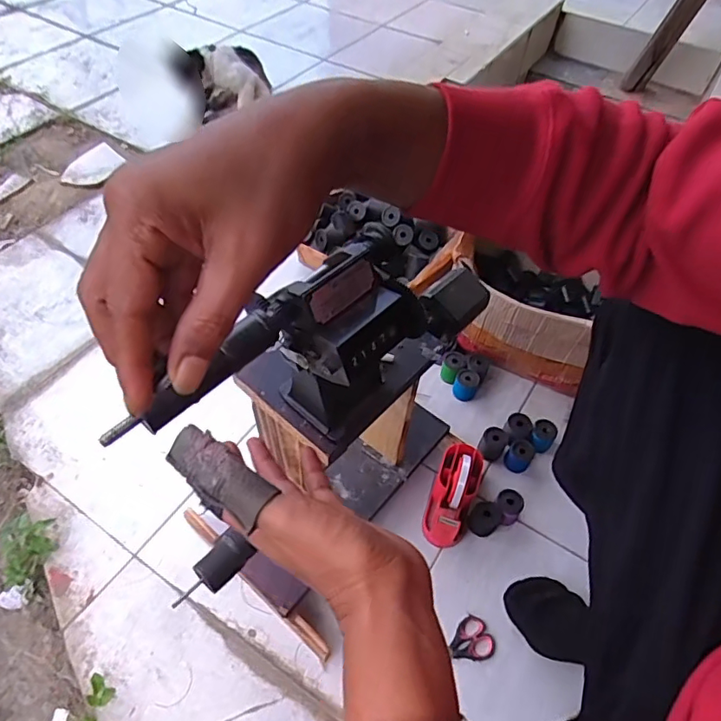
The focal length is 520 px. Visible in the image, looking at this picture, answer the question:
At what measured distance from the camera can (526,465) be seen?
0.94 m

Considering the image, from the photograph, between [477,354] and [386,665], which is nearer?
[386,665]

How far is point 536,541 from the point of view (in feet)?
2.83

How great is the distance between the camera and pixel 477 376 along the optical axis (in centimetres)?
100.0

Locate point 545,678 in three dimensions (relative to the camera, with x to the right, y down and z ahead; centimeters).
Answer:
(25.6, 44.1, 72.1)

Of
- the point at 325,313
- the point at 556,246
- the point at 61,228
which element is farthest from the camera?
the point at 61,228

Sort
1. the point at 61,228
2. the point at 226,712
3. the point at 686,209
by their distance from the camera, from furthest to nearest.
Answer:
the point at 61,228 > the point at 226,712 > the point at 686,209

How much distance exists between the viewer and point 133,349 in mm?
238

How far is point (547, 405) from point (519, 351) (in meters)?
0.15

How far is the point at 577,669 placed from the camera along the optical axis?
0.72 m

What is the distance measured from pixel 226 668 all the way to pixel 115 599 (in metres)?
0.20

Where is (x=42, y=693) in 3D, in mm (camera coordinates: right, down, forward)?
(-456, 477, 746)

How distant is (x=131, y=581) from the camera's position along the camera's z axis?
79.2cm

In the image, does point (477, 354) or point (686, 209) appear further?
point (477, 354)

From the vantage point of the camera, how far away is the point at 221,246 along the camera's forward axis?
0.23 metres

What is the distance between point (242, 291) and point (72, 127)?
5.631 feet

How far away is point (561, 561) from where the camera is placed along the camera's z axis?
841mm

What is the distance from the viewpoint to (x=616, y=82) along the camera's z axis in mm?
2223

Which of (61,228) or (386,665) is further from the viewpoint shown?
(61,228)

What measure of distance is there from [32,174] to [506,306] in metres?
1.35

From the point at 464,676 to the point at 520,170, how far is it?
2.338ft

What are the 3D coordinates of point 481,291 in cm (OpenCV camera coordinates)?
(15.4, -8.8, 66.4)

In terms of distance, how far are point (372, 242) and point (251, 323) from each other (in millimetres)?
134
